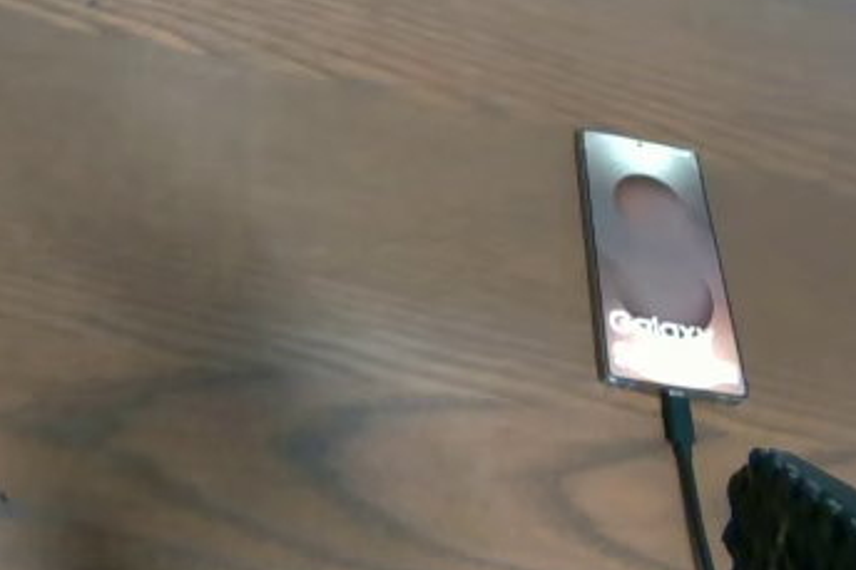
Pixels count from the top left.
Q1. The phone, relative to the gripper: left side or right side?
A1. right

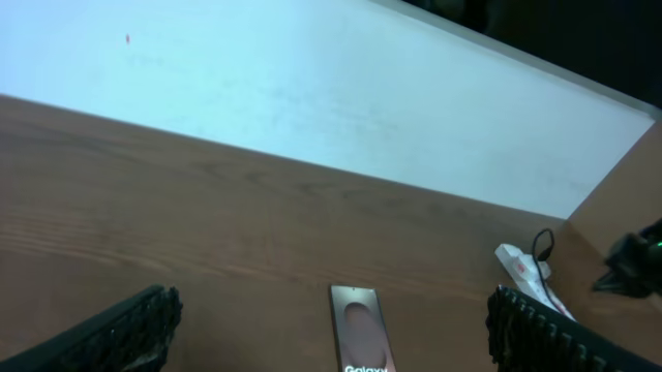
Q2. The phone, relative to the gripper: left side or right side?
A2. right

